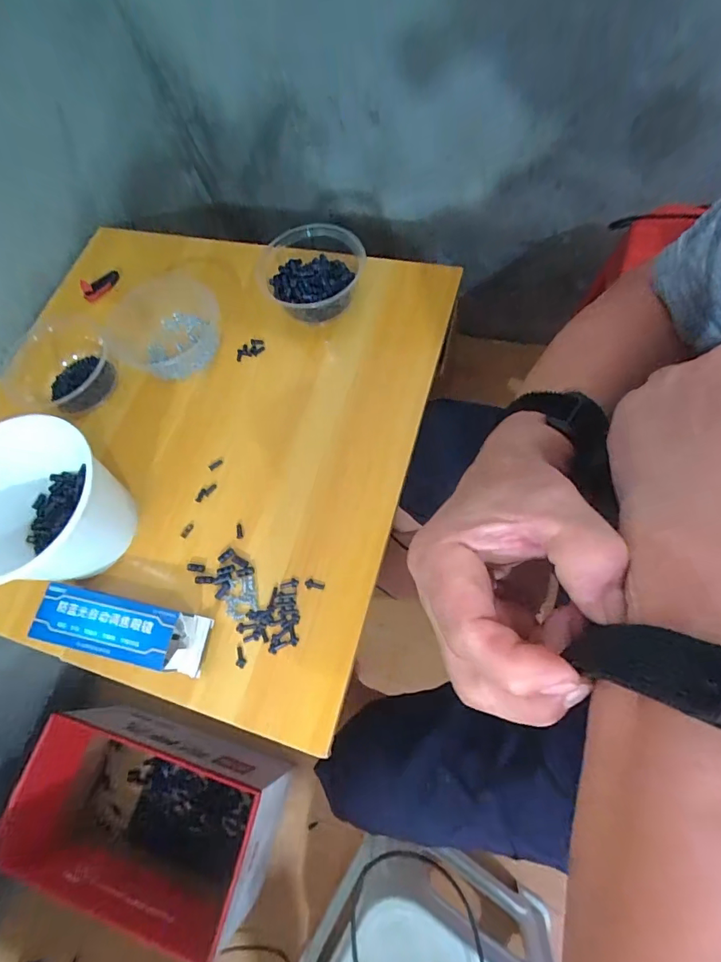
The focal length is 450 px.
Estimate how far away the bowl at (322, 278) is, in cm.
57.7
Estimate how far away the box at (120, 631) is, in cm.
44.8
